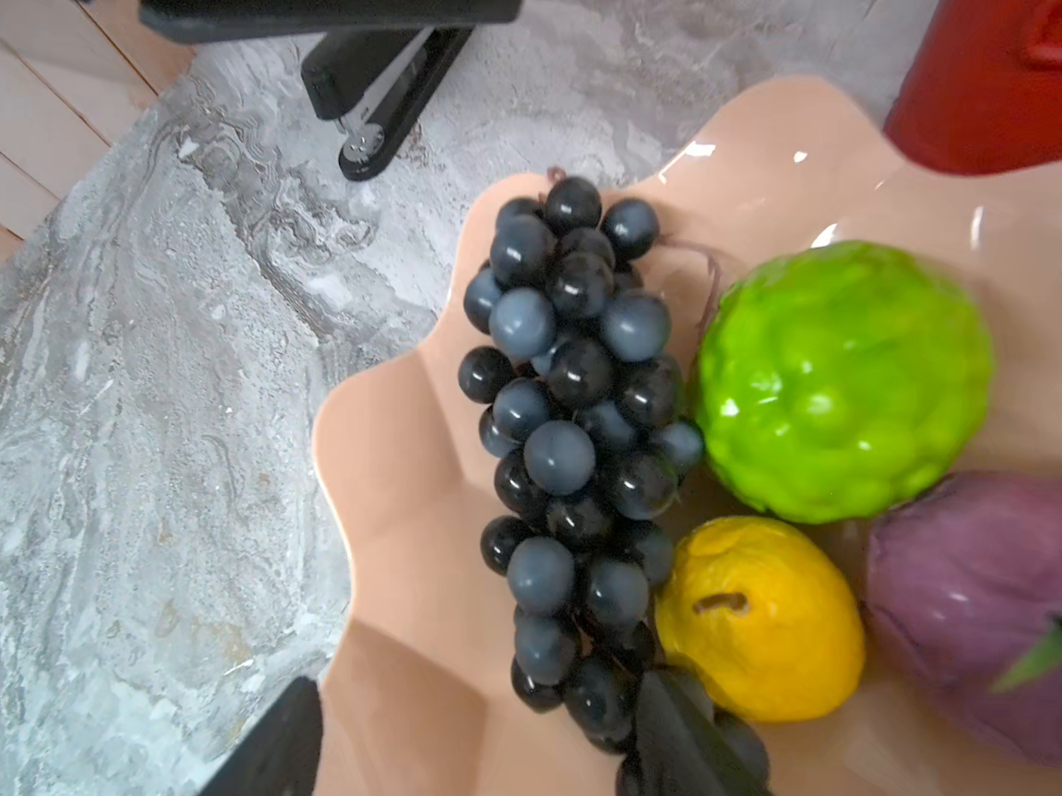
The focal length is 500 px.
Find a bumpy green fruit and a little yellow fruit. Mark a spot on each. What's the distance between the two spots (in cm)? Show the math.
Bumpy green fruit: at (840, 378), depth ~ 11.1 cm
Little yellow fruit: at (762, 620), depth ~ 11.6 cm
Difference in the image plane ~ 5.4 cm
Depth difference = 11.6 - 11.1 = 0.5 cm
Total distance = sqrt(difference in the image plane**2 + depth difference**2) = sqrt(5.4**2 + 0.5**2) = 5.4 cm
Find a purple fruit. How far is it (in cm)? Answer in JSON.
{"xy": [1035, 613], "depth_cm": 9.6}
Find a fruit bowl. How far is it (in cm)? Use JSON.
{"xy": [403, 457], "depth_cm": 17.5}
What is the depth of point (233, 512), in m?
0.25
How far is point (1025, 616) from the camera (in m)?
0.10
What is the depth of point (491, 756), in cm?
14.5
